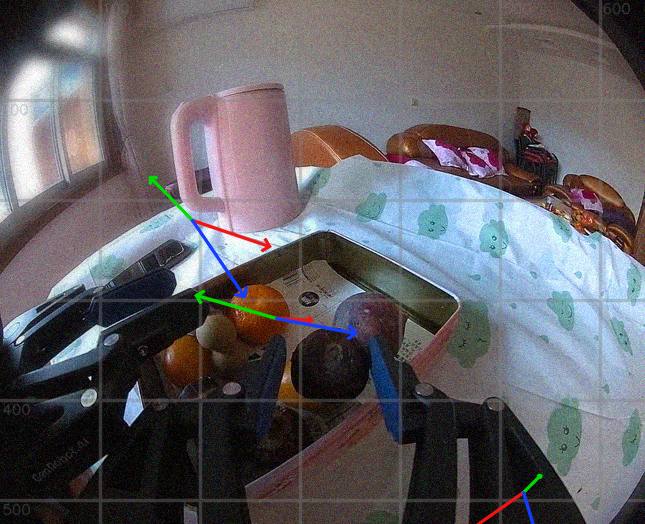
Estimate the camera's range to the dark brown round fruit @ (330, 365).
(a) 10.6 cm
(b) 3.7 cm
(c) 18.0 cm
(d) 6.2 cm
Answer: (a) 10.6 cm
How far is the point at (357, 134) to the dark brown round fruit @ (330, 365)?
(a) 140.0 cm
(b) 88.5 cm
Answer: (a) 140.0 cm
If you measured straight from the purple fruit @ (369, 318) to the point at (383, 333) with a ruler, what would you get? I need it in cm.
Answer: 1.2 cm
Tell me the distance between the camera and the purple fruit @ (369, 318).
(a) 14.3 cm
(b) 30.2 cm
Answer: (a) 14.3 cm
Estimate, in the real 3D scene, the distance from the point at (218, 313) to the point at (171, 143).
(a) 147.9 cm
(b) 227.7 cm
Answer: (b) 227.7 cm
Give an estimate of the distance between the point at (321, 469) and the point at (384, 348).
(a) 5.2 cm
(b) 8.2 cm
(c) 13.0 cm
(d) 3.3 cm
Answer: (b) 8.2 cm
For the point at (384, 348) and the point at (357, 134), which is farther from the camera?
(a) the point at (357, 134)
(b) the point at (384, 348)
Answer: (a) the point at (357, 134)
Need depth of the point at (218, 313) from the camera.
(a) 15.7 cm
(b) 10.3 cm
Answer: (a) 15.7 cm
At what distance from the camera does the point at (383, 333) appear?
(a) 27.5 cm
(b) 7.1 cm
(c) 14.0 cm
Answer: (c) 14.0 cm
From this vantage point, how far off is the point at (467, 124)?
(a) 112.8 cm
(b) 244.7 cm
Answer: (b) 244.7 cm
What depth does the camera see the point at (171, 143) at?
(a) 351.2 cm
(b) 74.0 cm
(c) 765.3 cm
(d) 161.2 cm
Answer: (d) 161.2 cm
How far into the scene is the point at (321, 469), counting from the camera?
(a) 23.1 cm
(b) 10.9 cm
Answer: (b) 10.9 cm
